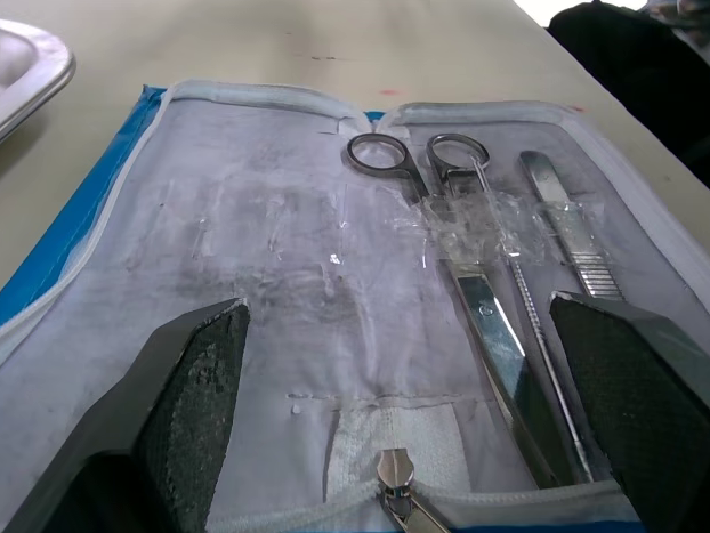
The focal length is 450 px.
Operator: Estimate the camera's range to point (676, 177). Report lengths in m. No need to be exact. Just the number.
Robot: 0.17
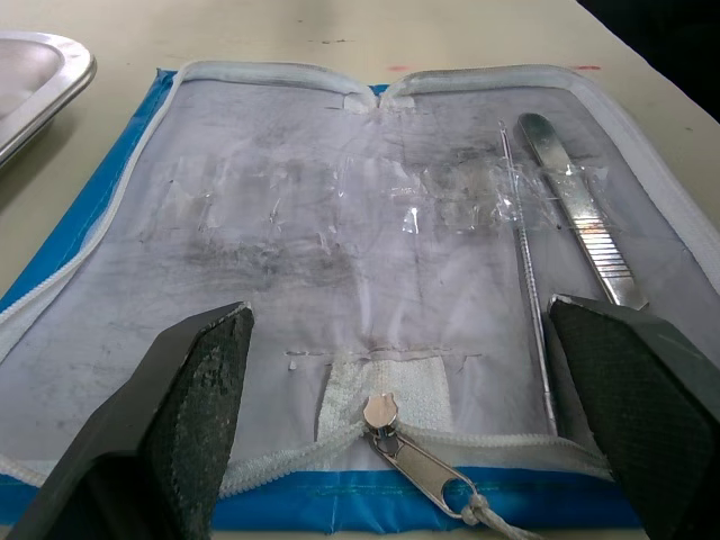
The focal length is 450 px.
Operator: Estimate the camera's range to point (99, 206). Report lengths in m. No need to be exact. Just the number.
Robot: 0.13
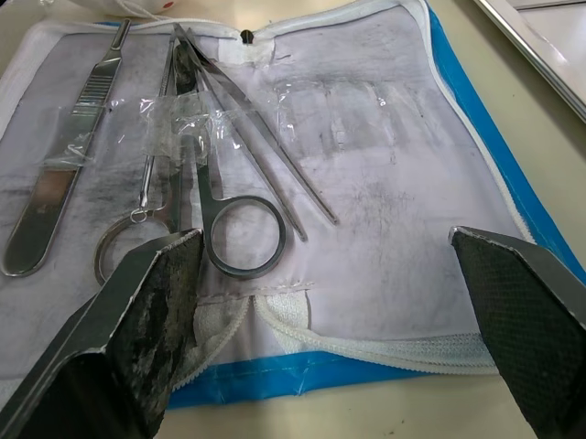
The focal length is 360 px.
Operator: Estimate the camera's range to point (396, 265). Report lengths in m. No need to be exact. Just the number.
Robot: 0.09
